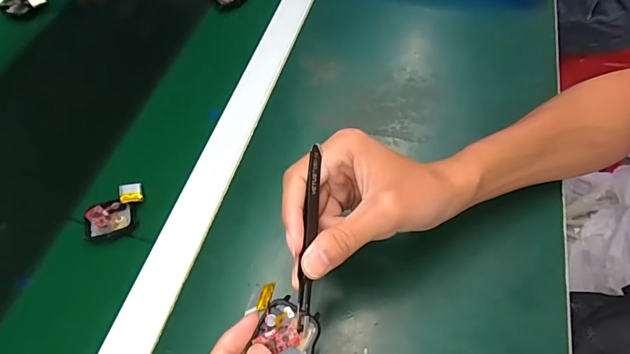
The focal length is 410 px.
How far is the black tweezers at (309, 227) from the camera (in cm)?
25.6
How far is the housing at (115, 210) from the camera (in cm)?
37.5
